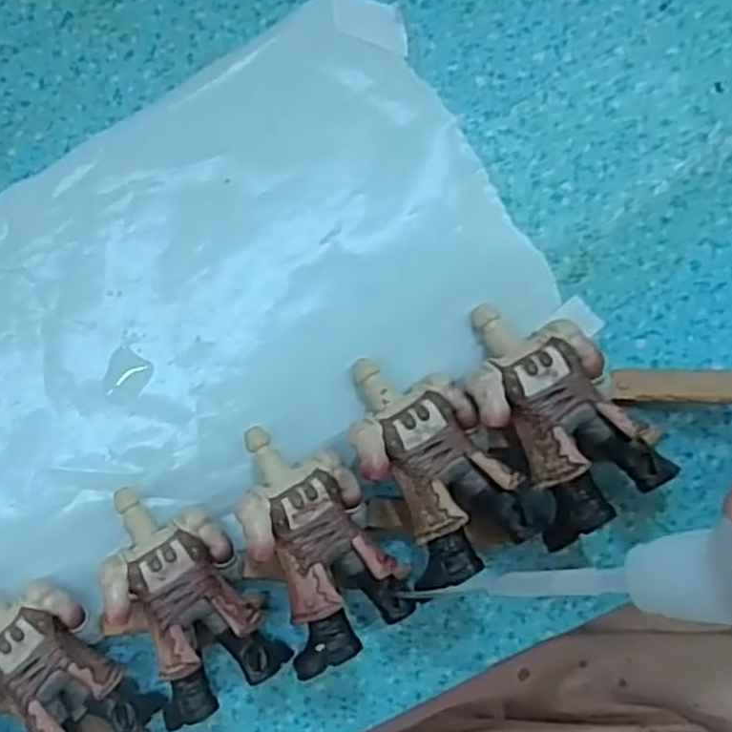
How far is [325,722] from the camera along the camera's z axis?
207 mm

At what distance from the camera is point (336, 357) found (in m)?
0.207

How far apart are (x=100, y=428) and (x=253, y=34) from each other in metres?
0.116

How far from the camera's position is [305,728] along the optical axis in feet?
0.676

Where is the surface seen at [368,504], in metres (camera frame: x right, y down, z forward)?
(-0.001, 0.038, 0.206)

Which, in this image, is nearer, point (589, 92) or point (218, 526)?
point (218, 526)

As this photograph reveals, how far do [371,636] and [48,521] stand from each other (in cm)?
9.7

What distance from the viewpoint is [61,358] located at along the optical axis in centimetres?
19.9

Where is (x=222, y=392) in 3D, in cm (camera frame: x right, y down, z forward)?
(-4.1, 0.8, 20.4)

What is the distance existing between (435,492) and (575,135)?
104 millimetres

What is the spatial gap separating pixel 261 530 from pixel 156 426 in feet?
0.153

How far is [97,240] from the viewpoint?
201mm

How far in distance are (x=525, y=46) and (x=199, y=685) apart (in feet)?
0.619

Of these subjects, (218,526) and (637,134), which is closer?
(218,526)

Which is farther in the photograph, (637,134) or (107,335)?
(637,134)

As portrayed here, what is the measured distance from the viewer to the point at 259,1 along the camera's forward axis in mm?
209

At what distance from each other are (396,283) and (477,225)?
2.7cm

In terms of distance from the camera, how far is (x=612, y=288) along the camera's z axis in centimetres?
22.1

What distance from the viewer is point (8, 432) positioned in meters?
0.195

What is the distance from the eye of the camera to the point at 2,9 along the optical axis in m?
0.198

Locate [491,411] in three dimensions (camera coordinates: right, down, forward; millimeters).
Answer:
(29, 12, 195)
